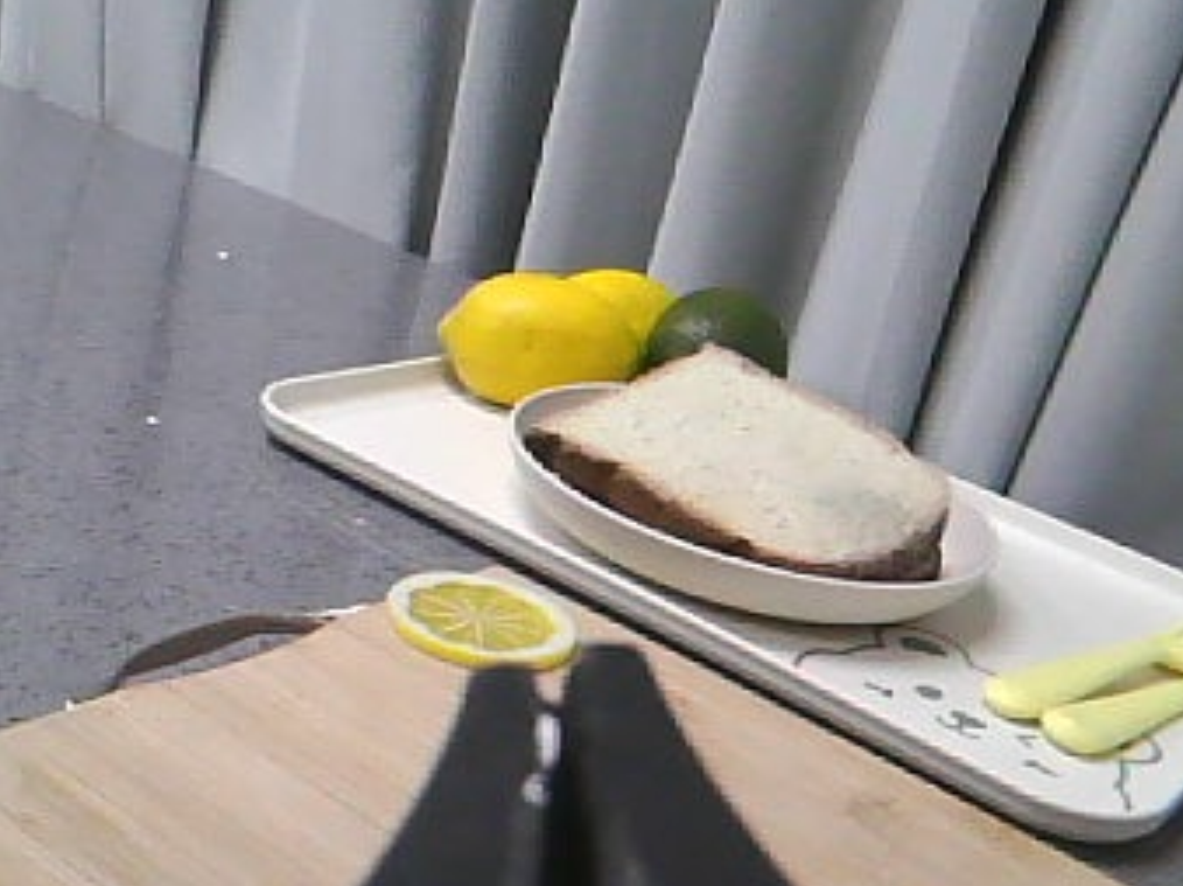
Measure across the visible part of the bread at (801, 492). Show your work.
Actual size ≈ 14.1 cm
Edge pixels: (601, 396), (939, 559)
Apparent size = √((939 - 601)² + (559 - 396)²) = 375 px
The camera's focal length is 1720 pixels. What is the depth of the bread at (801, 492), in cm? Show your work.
Distance = focal length × actual size / apparent size = 1720 × 14.1 / 375 = 64.7 cm
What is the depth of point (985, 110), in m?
0.83
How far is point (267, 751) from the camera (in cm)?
42.7
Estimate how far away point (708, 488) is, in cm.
62.0
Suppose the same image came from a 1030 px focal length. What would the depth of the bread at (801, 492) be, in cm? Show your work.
Distance = focal length × actual size / apparent size = 1030 × 14.1 / 375 = 38.7 cm
